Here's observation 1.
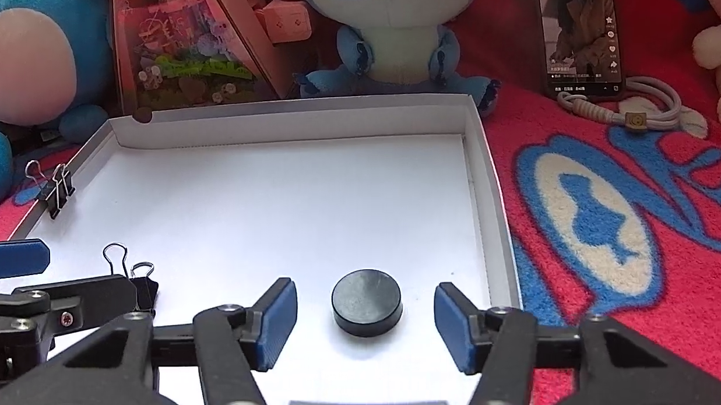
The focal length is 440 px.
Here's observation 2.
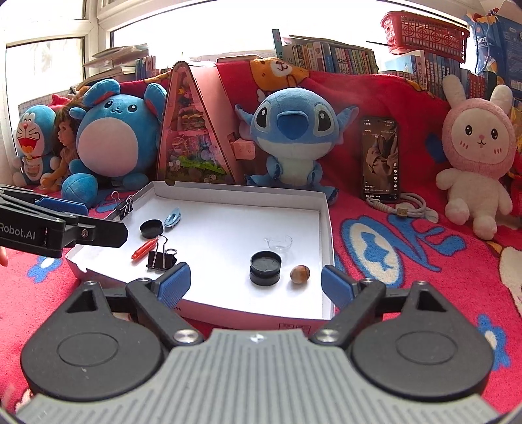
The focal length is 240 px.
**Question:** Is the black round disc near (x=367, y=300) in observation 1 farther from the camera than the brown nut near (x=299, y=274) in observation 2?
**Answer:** no

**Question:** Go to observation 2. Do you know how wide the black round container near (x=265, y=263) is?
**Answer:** 3.2 cm

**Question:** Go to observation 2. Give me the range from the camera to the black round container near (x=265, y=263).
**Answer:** 25.9 cm

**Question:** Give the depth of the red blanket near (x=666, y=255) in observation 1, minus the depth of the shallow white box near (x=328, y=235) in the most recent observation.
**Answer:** -7.9 cm

